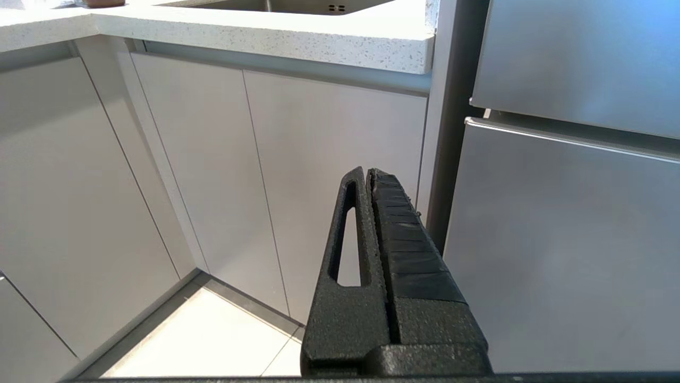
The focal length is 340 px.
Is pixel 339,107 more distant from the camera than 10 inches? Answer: yes
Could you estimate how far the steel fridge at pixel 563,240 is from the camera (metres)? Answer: 0.341 metres
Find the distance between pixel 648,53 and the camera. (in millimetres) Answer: 248 millimetres
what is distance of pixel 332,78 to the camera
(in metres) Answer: 0.490 metres
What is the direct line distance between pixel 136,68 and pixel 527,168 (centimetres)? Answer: 74.3 centimetres
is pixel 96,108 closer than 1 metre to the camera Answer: yes
